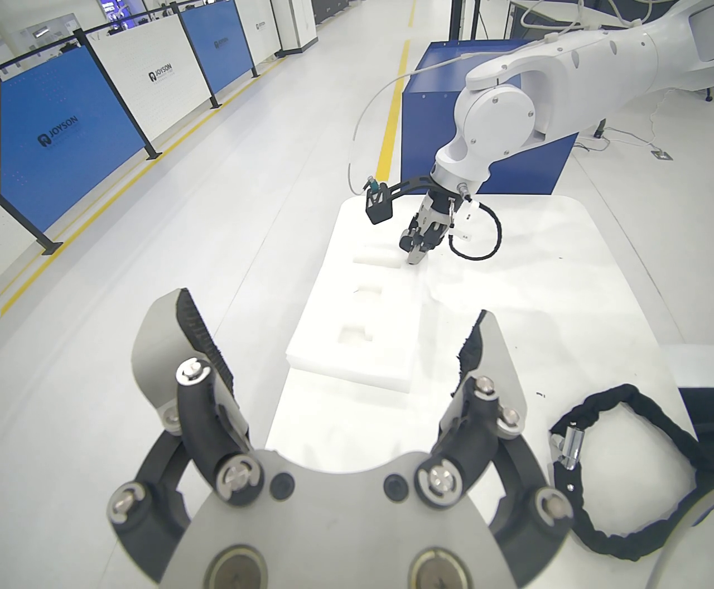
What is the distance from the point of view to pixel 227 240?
1.74 meters

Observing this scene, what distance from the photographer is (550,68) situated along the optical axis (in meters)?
0.25

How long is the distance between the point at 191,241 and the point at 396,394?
185.2 centimetres

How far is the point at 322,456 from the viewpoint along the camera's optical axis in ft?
1.21

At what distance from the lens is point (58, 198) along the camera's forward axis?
2.11 meters

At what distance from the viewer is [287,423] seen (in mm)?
402

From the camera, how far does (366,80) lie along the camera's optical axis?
337.0 cm

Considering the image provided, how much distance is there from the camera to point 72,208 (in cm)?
225.4

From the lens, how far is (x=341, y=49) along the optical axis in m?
4.72

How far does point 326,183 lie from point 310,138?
34.50 inches

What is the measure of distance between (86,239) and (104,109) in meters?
1.37

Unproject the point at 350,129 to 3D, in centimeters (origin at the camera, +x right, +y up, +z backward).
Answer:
(8.5, 163.6, -251.9)

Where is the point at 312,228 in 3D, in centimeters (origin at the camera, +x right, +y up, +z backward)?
(-18.7, 44.4, -168.1)

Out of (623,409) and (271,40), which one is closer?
(623,409)

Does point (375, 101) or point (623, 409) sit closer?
point (623, 409)

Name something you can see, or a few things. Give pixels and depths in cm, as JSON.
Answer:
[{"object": "foam block", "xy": [358, 357], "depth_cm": 41.8}]

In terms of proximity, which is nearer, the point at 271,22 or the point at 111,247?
the point at 111,247

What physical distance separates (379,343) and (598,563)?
0.36 metres
